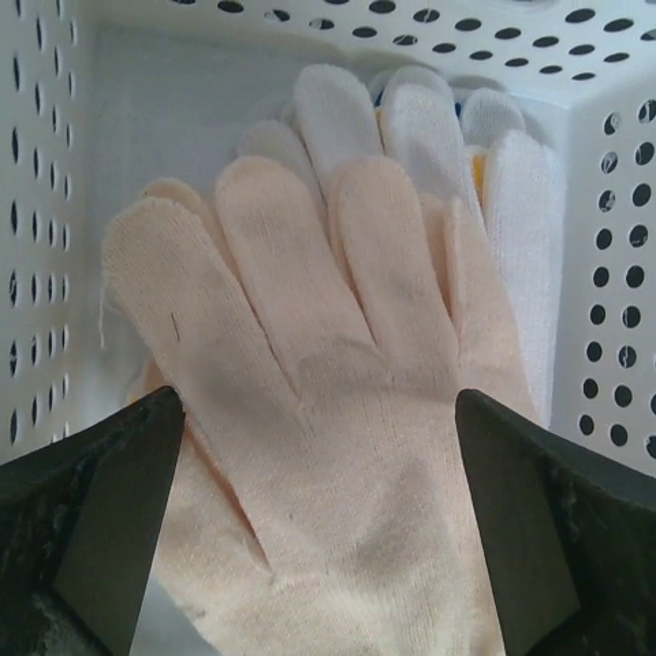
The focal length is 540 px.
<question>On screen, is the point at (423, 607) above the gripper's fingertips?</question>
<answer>No.</answer>
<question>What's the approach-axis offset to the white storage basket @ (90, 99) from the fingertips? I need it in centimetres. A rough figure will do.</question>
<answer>Approximately 9 cm.</answer>
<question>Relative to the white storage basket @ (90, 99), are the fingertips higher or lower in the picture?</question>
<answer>The fingertips are lower in the picture.</answer>
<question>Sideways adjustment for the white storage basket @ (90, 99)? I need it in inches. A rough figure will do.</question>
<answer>Roughly 3 in to the left for the white storage basket @ (90, 99).</answer>
